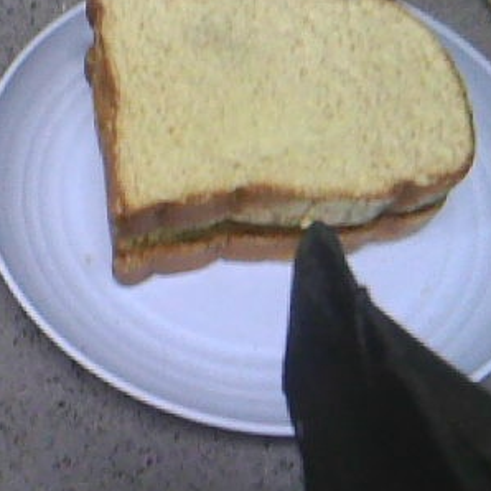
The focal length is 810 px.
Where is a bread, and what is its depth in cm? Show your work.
Pixel: (264, 109)
Endpoints: (99, 133), (463, 85)
Size in pixels = √((463 − 99)² + (133 − 85)²) = 367 px
True size ≈ 14.3 cm
Distance from the camera = focal length × true size ÷ size in pixels = 810 × 14.3 ÷ 367 = 31.6 cm
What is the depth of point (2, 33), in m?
0.404
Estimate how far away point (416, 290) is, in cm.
31.3
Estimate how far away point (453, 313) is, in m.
0.302
